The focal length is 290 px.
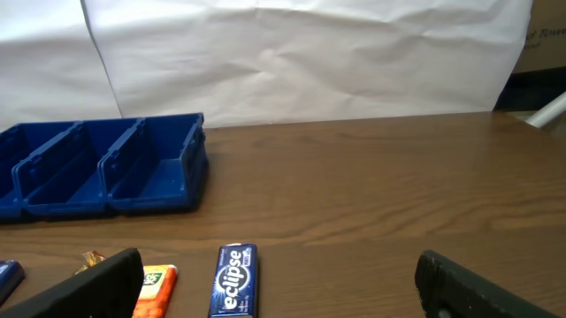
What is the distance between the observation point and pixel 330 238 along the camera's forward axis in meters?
0.333

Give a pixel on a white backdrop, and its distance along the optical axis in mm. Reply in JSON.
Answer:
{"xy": [292, 61], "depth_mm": 561}

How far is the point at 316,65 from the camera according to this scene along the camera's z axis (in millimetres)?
568

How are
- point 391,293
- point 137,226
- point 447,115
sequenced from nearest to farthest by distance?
point 391,293, point 137,226, point 447,115

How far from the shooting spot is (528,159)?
1.523 ft

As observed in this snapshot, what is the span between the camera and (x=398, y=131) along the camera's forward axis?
0.577 meters

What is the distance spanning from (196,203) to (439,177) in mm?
355

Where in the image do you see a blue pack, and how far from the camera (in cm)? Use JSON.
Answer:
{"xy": [235, 278], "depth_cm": 26.2}

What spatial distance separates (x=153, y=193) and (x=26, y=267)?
0.519 ft

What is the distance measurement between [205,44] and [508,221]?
21.28 inches

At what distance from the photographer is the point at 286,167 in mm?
473

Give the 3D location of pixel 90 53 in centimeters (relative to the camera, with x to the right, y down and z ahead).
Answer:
(-35.4, -20.2, 53.4)

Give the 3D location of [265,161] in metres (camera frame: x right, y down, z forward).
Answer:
(-0.026, -0.001, 0.493)

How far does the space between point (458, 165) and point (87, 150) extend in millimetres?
595

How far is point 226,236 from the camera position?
1.125 ft

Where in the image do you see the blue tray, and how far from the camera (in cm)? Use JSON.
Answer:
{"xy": [105, 172], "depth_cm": 35.1}

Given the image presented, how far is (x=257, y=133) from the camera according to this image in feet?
1.942

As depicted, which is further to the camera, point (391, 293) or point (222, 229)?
point (222, 229)

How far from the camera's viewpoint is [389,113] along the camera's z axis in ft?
2.067

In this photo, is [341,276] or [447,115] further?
[447,115]
